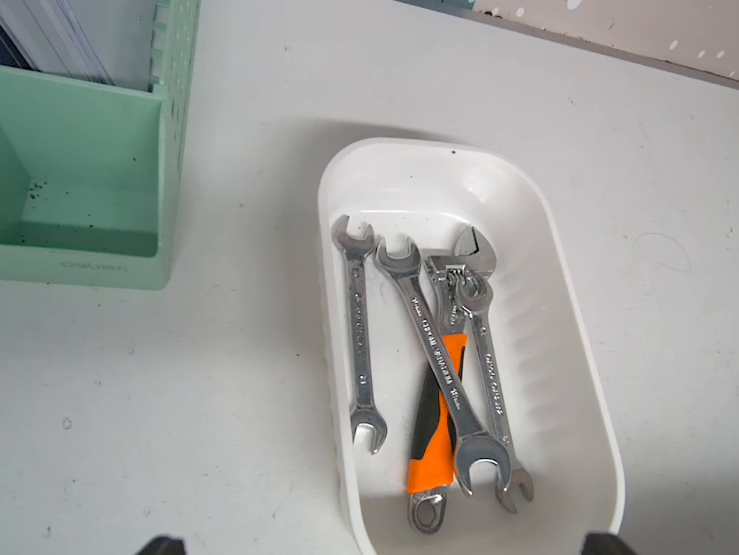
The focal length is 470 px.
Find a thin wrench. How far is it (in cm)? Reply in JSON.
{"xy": [354, 248], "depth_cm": 34.3}
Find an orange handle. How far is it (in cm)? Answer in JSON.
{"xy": [433, 431], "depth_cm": 30.2}
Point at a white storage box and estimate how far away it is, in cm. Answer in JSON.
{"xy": [405, 187], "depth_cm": 34.8}
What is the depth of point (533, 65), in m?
0.491
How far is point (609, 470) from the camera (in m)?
0.270
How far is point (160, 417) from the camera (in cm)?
26.8
